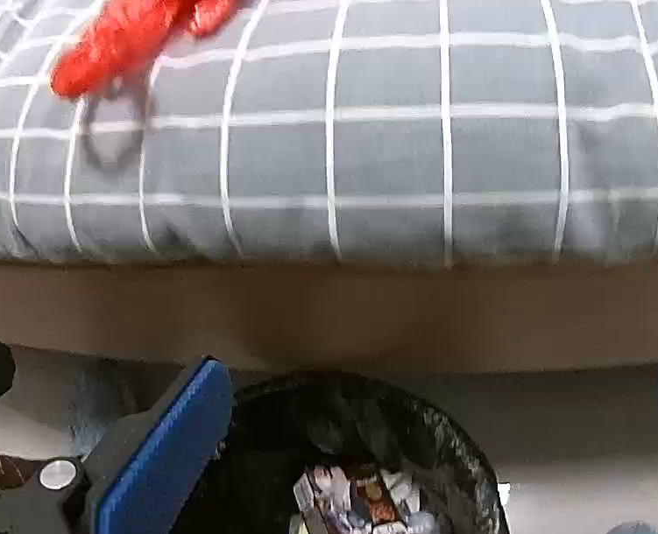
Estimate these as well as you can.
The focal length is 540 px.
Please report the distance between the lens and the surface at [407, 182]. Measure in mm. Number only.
220
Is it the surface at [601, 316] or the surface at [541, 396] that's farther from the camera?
surface at [541, 396]
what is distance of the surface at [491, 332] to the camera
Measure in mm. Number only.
343
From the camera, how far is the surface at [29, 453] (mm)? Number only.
765
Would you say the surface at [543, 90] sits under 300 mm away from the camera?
yes
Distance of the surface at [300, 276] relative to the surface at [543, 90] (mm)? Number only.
166
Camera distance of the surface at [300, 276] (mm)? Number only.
307
